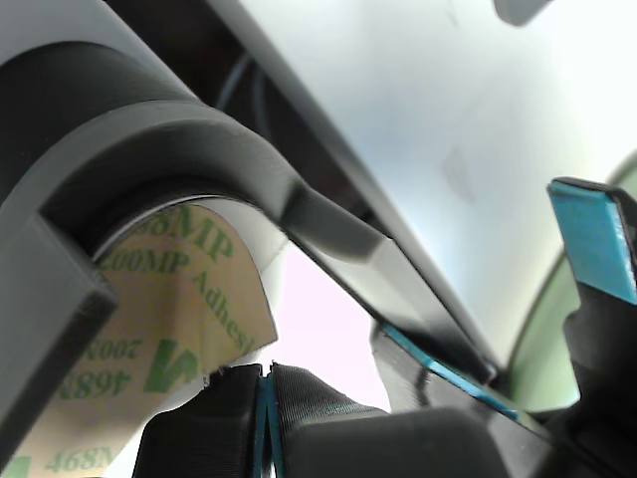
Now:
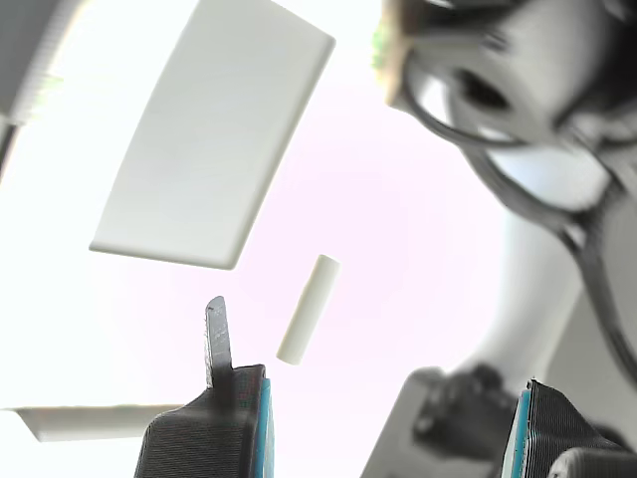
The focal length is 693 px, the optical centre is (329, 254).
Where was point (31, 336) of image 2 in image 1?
out of view
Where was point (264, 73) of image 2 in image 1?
out of view
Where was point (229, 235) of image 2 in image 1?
out of view
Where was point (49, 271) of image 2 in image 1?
out of view
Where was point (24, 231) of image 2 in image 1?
out of view
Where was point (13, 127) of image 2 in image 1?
out of view
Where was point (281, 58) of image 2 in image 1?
out of view
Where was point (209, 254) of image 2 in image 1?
out of view
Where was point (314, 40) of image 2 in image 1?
out of view
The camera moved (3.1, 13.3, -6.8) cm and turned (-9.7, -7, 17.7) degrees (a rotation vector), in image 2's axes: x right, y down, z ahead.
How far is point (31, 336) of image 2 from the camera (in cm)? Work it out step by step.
Same point in image 1: out of view, so can't triangulate
Estimated depth ≈ 20.7 cm
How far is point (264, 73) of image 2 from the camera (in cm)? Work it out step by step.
Same point in image 1: out of view, so can't triangulate
Estimated depth ≈ 24.6 cm
